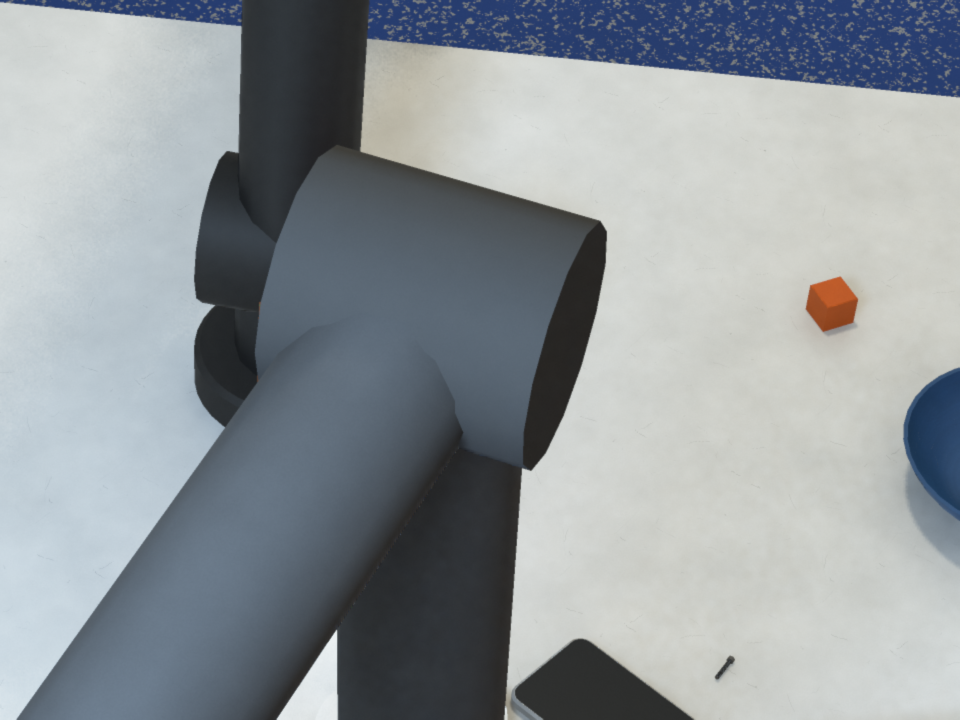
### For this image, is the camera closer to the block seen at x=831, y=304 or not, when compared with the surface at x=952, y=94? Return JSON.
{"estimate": true}

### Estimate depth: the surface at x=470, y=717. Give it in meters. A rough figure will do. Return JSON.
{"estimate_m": 1.3}

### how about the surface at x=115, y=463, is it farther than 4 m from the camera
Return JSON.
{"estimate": false}

